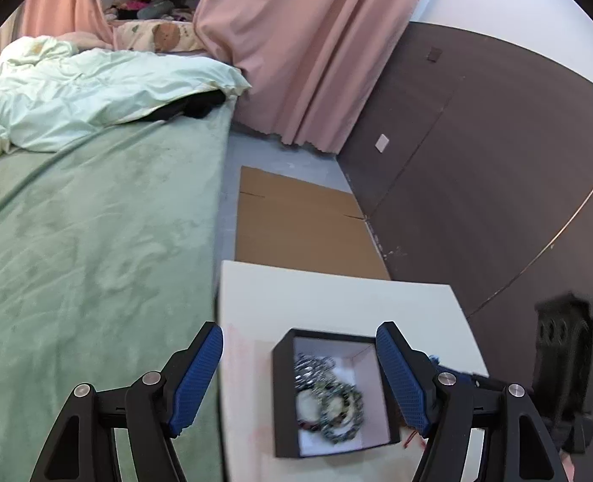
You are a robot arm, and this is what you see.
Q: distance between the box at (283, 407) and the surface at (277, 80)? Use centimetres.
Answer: Best guess: 157.3 centimetres.
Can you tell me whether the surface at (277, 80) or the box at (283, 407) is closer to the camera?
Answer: the box at (283, 407)
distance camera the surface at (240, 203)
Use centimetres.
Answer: Close to 113.9 centimetres.
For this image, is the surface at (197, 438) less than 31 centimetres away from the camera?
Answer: yes
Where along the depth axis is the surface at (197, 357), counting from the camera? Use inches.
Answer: Estimated at 3.3 inches.
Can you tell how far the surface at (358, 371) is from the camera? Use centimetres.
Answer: The surface at (358, 371) sits about 26.9 centimetres away.
